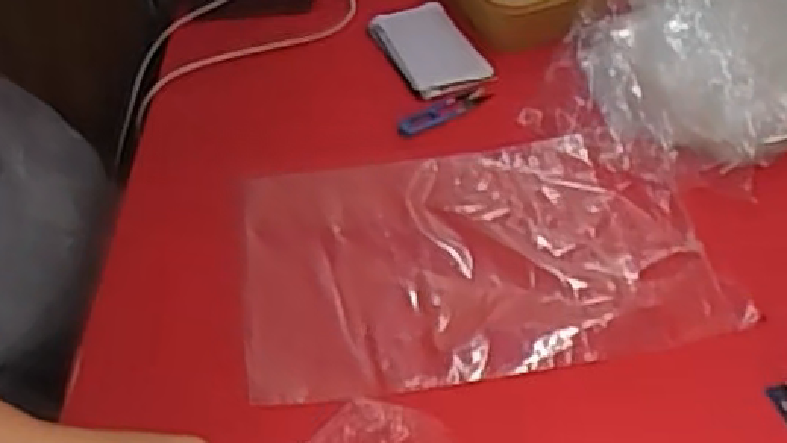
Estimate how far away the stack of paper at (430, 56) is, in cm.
100.1
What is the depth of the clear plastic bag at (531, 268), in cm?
79.8
